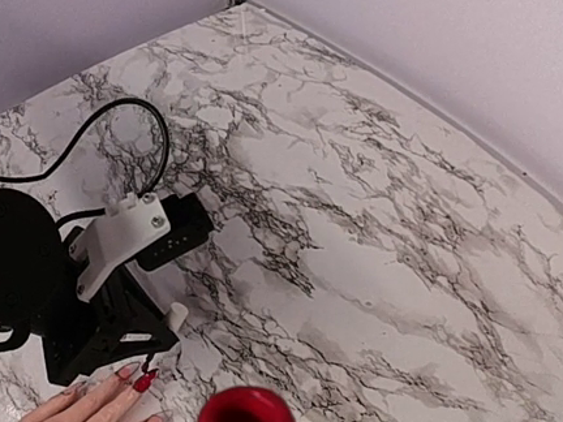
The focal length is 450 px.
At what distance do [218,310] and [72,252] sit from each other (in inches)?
6.87

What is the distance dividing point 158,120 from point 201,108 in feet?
0.21

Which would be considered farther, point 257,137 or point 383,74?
point 383,74

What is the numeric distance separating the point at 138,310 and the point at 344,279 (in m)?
0.22

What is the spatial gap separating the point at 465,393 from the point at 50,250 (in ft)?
1.17

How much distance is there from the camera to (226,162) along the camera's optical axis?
0.54 m

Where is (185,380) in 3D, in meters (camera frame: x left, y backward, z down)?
(0.083, -0.373, 0.151)

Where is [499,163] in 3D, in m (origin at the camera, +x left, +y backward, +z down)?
(-0.286, -0.541, -0.062)

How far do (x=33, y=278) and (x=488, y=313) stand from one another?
40.3cm

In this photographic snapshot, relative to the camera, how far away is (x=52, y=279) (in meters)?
0.18

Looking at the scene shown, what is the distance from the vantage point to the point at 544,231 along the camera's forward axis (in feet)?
1.56

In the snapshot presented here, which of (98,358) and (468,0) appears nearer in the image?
(98,358)

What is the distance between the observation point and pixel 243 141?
564 mm

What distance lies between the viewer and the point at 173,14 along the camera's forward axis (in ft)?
2.70

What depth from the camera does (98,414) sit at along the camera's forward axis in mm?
325

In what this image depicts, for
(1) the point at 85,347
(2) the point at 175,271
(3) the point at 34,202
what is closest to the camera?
(3) the point at 34,202

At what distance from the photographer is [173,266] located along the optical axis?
0.45 meters

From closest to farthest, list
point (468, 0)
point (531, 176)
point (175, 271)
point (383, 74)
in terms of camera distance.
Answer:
1. point (175, 271)
2. point (468, 0)
3. point (531, 176)
4. point (383, 74)

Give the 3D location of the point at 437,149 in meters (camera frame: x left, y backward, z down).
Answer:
(-0.202, -0.557, -0.080)

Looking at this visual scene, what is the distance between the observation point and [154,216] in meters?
0.26

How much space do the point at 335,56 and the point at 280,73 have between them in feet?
0.33

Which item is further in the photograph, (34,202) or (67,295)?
(67,295)

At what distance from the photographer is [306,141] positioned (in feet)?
1.85
